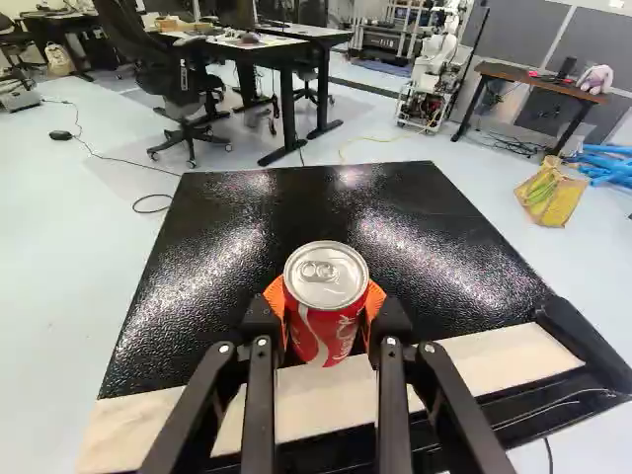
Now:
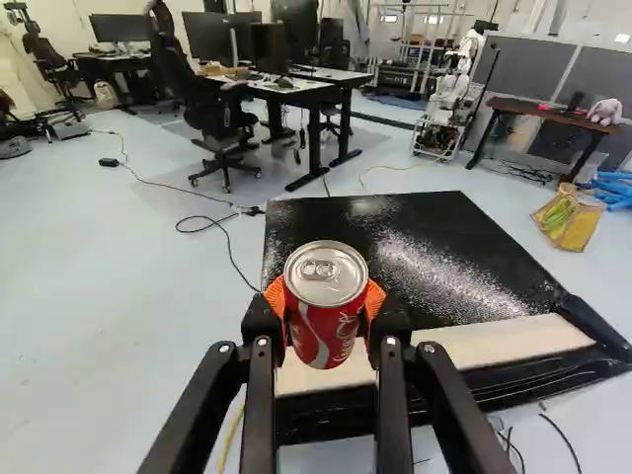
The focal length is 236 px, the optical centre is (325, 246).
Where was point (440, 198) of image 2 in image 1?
[406, 171]
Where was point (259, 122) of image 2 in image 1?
[229, 88]
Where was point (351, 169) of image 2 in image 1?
[330, 141]
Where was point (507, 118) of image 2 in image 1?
[495, 86]
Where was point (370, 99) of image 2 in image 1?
[355, 64]
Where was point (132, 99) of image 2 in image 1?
[90, 63]
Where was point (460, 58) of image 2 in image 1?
[447, 15]
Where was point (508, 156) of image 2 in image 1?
[494, 127]
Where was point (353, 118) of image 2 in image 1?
[335, 85]
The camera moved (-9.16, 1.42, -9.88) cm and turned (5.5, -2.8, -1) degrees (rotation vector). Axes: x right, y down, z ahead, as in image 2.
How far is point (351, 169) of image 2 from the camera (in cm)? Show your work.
In image 1: (330, 141)
Lens distortion: small
Corrected for the turn = (330, 141) rotated by (-5.5, 2.8, 1) degrees = (343, 167)
Disparity in x = 343 - 351 = -8 px, too small to triangulate
Estimated depth ≈ 253.3 cm
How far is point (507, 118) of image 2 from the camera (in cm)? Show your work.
In image 1: (495, 86)
Lens distortion: small
Corrected for the turn = (495, 86) rotated by (-5.5, 2.8, 1) degrees = (505, 115)
Disparity in y = 115 - 118 = -3 px, too small to triangulate
Estimated depth ≈ 260.1 cm
